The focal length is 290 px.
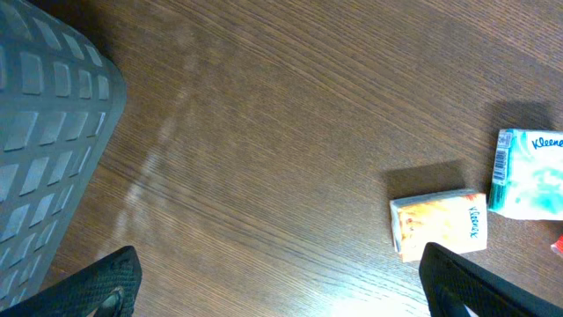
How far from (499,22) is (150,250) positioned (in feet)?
1.288

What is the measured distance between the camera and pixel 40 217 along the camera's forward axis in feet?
0.698

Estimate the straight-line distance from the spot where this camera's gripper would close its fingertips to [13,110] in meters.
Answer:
0.155

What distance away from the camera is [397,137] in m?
0.266

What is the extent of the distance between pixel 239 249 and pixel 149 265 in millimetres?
98

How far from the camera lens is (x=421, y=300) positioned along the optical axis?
0.935ft

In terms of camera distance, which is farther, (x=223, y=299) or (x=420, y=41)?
(x=223, y=299)

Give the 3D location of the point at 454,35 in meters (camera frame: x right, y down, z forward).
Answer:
(0.153, -0.110, 0.252)

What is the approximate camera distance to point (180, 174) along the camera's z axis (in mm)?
280

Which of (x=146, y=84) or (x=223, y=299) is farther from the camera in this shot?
(x=223, y=299)

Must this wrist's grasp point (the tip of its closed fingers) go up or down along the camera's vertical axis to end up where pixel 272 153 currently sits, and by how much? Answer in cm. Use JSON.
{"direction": "up", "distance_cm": 3.9}

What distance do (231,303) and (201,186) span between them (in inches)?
5.00

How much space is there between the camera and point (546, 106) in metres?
0.255

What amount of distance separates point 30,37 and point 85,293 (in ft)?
0.507

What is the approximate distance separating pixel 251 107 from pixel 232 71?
37 millimetres

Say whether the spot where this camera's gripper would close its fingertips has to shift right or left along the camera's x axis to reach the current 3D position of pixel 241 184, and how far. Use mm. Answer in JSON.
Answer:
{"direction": "left", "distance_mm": 39}

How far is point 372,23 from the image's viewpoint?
25.4cm

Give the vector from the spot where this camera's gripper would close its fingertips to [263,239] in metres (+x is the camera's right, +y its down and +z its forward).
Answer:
(-0.018, 0.047, 0.189)

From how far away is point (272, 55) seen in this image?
26.1cm

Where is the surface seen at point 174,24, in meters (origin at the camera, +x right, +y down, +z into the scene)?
(-0.100, -0.124, 0.262)

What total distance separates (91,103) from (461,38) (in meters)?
0.308

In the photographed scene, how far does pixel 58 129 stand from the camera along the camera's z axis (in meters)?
0.183

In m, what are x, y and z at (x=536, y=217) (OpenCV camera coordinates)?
(0.217, 0.050, 0.241)

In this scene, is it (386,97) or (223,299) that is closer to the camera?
(386,97)

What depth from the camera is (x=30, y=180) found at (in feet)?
0.589
